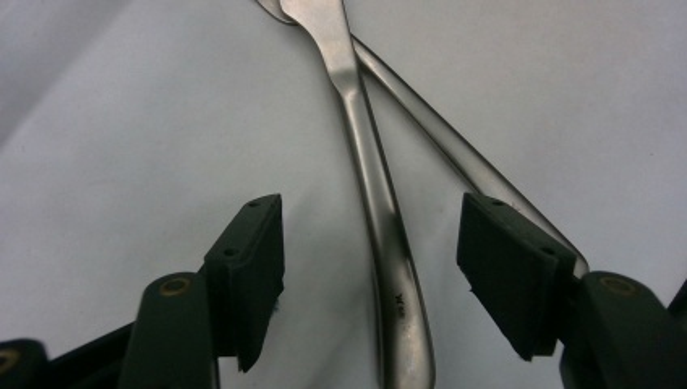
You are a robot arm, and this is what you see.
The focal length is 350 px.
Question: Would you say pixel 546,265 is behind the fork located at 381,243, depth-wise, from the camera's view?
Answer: no

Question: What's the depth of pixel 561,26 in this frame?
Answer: 13.0 centimeters

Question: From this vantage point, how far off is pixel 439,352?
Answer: 12.3 centimeters

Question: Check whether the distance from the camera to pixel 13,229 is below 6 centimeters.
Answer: no

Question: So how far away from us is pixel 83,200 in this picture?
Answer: 11.7 centimeters

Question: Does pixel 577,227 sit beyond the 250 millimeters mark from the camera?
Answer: no

